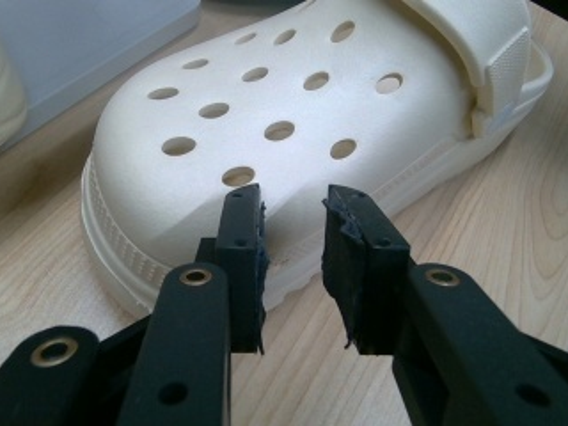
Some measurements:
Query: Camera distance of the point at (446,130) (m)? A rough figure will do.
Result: around 0.17 meters
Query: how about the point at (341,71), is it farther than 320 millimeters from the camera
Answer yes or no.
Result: no
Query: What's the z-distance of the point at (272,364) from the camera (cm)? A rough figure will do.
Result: around 15 centimeters
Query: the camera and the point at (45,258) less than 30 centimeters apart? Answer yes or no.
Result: yes
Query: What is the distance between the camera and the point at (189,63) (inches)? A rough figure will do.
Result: around 6 inches
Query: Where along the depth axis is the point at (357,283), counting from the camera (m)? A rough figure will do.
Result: around 0.08 meters
